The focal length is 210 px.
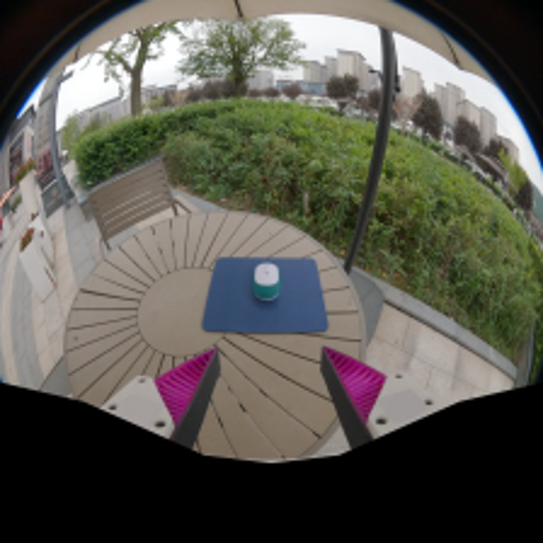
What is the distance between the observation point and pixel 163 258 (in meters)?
0.547

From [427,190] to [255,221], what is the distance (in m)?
1.315

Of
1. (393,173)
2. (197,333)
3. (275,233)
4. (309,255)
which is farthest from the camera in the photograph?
(393,173)

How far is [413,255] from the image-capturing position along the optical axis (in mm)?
1332

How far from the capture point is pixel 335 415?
29.1 cm

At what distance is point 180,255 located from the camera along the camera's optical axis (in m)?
0.553

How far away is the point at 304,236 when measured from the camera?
62.4 cm

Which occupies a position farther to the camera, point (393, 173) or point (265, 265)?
point (393, 173)

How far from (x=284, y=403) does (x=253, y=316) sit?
188 millimetres

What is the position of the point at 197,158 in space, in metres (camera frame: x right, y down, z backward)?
(-0.855, -1.290, -2.093)

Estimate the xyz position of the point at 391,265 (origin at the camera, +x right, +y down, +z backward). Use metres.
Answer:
(0.911, -0.041, -1.435)

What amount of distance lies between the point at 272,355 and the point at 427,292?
1555 millimetres

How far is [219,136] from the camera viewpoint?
2.093 meters

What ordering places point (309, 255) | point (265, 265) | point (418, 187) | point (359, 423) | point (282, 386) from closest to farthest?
point (359, 423) → point (282, 386) → point (265, 265) → point (309, 255) → point (418, 187)

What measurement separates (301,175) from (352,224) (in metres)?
0.584

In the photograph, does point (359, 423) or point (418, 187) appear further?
point (418, 187)

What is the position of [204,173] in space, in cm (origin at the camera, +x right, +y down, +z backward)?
(-77.2, -112.4, -218.1)

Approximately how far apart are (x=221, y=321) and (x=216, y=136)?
8.067 ft

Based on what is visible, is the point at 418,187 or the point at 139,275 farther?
the point at 418,187

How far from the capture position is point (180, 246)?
1.910 ft

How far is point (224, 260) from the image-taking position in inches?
21.18

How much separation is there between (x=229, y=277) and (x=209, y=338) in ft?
0.522

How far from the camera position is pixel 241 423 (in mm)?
283
